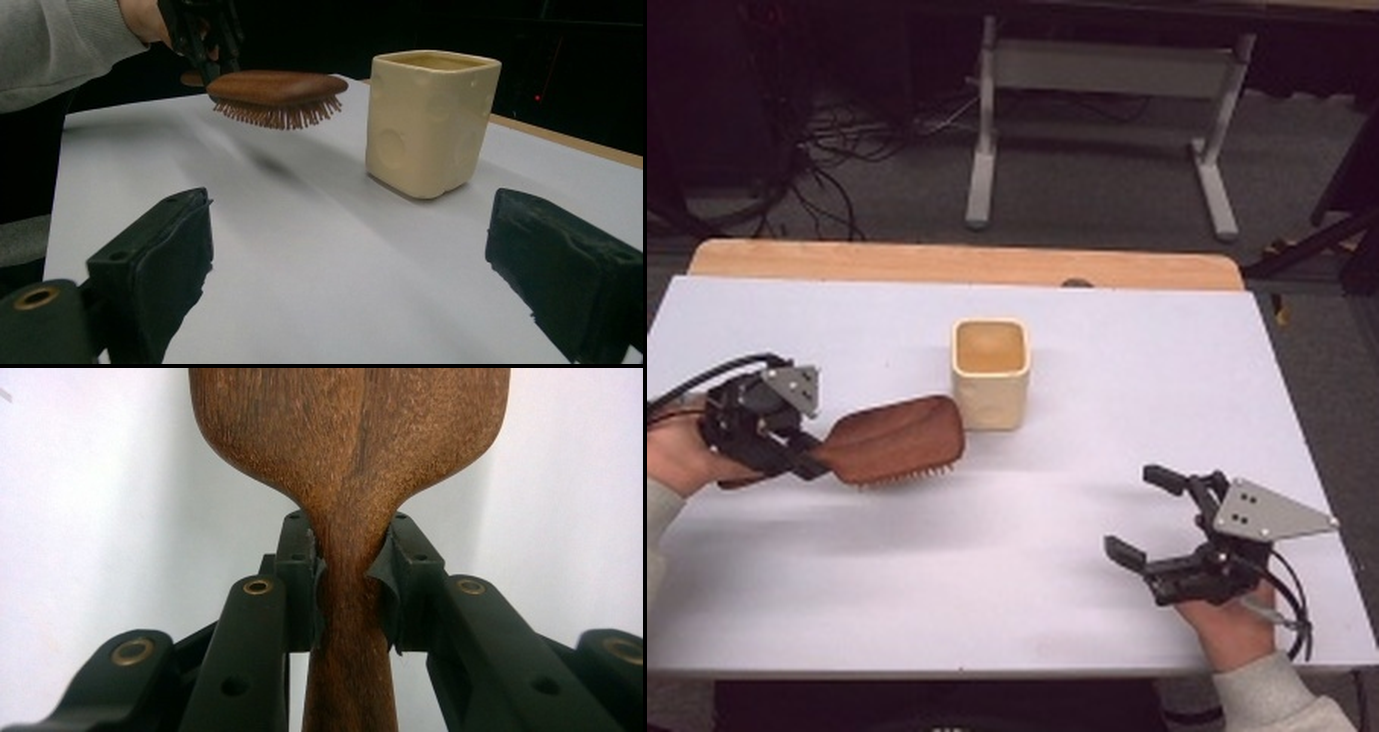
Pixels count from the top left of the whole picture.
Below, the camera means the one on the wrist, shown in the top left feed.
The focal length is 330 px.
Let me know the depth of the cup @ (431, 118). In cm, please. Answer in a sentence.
Seen from the camera, the cup @ (431, 118) lies at a depth of 23.7 centimetres.

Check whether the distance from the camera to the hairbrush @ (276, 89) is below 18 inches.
Yes

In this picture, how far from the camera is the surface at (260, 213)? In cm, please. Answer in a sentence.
The surface at (260, 213) lies at roughly 26.9 centimetres from the camera.

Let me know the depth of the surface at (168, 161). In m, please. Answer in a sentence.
Measured from the camera, the surface at (168, 161) is 0.348 metres away.

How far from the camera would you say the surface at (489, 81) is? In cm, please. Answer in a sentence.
Measured from the camera, the surface at (489, 81) is 24.5 centimetres away.

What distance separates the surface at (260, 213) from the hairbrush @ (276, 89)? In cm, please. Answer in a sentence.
The distance from the surface at (260, 213) to the hairbrush @ (276, 89) is 9.9 centimetres.

